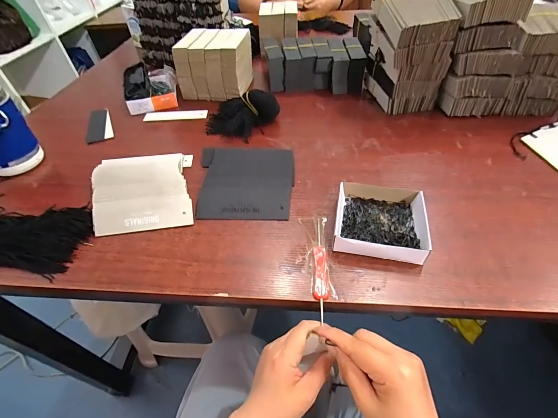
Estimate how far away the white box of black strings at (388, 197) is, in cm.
36.5
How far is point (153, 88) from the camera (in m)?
0.595
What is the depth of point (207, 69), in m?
0.591
